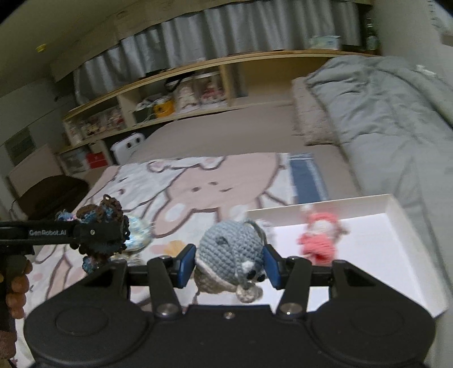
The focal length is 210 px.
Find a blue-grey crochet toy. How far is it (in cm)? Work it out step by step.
Position in the image: (231, 249)
Endpoints: (197, 253), (263, 264)
Span in the image = √((263 − 197)² + (264 − 253)²) = 67 px
True span ≈ 4.0 cm
Depth = focal length × true span / span in the image = 210 × 4.0 / 67 = 12.5 cm
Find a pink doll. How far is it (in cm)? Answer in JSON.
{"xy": [318, 241], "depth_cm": 31.5}
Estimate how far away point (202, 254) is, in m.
0.12
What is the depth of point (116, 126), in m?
1.30
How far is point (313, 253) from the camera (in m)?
0.31
